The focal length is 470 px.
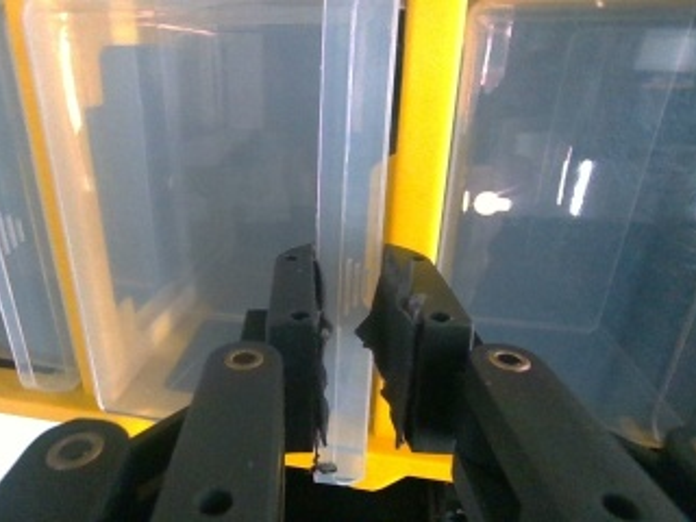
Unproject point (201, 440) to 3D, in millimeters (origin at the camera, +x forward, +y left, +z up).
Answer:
(54, 17, -21)

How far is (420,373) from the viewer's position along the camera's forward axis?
79mm

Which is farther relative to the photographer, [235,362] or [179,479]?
[235,362]

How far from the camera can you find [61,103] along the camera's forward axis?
0.374 ft

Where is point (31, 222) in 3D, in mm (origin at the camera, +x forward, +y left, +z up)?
(125, 89, 11)

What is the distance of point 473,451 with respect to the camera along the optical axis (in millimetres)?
73

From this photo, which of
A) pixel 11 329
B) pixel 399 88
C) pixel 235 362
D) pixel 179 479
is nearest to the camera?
pixel 179 479

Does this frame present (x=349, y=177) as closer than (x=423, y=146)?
Yes

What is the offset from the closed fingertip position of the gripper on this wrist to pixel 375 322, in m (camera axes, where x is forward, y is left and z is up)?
(-0.016, -0.008, -0.006)

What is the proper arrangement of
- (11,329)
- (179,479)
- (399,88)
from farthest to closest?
(11,329) > (399,88) > (179,479)

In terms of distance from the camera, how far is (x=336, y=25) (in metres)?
0.080

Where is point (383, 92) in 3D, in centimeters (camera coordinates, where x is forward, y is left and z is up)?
(10.1, -0.7, 3.6)

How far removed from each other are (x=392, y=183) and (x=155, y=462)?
0.069m

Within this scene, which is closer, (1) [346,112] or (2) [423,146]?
(1) [346,112]

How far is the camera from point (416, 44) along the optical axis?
10.1 cm

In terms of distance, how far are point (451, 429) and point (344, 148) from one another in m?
0.052

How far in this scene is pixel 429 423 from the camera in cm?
8.1

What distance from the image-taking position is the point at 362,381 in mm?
104

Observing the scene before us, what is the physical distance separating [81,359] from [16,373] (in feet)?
0.117

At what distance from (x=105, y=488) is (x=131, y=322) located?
0.107m

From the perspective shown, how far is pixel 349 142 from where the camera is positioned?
86 mm

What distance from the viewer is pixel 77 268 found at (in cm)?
12.8

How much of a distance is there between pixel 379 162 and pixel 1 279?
11.4 centimetres

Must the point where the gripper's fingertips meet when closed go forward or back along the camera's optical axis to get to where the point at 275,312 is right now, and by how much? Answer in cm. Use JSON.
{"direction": "back", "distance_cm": 3.3}

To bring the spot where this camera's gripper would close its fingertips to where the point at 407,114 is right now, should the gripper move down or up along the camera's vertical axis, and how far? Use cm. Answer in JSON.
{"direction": "up", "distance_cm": 3.9}

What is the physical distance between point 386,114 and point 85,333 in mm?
108

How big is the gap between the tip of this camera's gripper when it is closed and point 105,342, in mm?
80
